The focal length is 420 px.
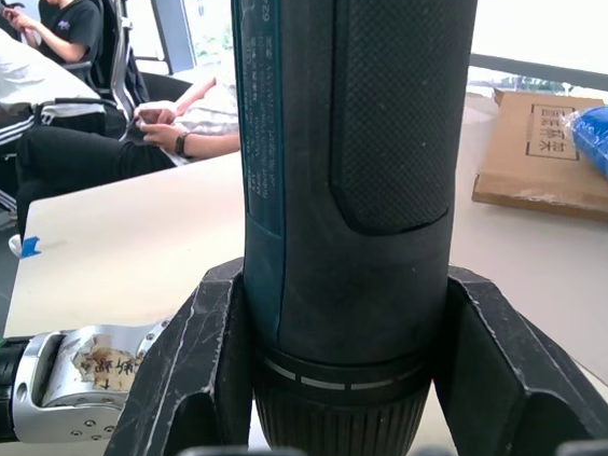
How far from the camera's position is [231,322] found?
68 millimetres

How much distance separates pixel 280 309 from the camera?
70 millimetres

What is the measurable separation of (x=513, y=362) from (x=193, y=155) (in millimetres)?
1106

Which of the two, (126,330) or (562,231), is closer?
(126,330)

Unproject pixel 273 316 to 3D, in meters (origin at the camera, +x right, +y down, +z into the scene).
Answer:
(-0.005, 0.015, 0.071)

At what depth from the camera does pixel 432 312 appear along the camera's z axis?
7.2 cm

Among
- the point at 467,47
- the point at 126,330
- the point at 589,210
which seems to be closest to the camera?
the point at 467,47

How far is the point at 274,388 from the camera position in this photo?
7.8 cm

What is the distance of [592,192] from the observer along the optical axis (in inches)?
16.72

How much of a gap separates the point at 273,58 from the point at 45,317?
1.361ft

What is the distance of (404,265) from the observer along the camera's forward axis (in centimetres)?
6.5

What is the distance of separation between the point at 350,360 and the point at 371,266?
17 millimetres

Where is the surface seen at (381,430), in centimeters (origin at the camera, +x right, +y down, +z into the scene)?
(1.4, 3.7, 7.7)

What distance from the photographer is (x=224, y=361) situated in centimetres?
6.2

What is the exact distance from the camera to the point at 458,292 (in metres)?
0.07

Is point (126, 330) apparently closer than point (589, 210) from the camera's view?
Yes

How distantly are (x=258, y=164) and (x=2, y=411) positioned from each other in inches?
9.11

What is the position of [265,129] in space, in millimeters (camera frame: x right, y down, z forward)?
(-6, -14, 61)

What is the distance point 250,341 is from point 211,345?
18mm

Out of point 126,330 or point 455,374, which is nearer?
point 455,374

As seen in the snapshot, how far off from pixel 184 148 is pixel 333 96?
43.31 inches

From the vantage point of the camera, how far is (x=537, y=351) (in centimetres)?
6.1

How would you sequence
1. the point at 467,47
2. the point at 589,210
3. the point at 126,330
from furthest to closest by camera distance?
the point at 589,210
the point at 126,330
the point at 467,47
